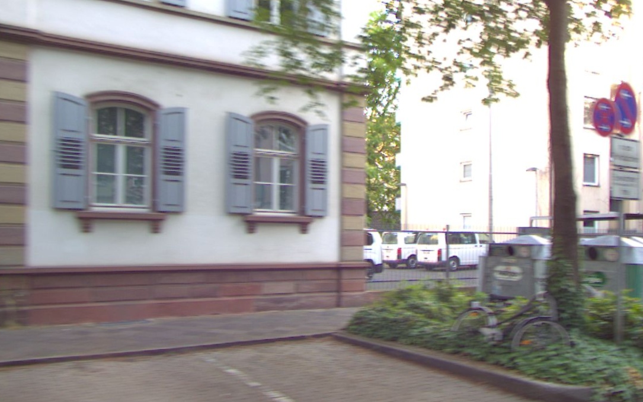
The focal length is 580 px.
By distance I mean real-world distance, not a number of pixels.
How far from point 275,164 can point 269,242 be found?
1.84 meters

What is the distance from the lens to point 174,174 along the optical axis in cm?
1032

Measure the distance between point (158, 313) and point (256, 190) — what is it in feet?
10.8

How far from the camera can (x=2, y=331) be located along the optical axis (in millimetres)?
8350

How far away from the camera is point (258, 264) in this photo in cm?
1114

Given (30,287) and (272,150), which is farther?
(272,150)

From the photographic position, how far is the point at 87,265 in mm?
9456

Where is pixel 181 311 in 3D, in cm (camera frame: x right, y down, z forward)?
(-251, 190, 1024)

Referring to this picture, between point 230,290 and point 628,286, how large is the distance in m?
6.56

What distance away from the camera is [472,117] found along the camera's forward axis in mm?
32838

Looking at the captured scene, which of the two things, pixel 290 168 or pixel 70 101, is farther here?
pixel 290 168

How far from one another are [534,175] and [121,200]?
2339 cm

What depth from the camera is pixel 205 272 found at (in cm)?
1064

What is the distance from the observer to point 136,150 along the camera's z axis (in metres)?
10.8

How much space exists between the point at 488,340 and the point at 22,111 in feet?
24.9

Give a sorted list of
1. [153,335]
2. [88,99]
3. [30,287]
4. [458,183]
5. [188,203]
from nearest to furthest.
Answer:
1. [153,335]
2. [30,287]
3. [88,99]
4. [188,203]
5. [458,183]

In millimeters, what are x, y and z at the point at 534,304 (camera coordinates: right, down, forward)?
(2777, 1301, 7674)

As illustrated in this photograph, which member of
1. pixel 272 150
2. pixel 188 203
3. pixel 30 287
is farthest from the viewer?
pixel 272 150

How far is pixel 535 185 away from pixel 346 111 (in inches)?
773

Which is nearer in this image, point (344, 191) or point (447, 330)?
point (447, 330)

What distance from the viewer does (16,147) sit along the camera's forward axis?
29.5ft

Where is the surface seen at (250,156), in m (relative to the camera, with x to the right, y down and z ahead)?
(-1.38, -0.81, 11.21)

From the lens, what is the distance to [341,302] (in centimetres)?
1205
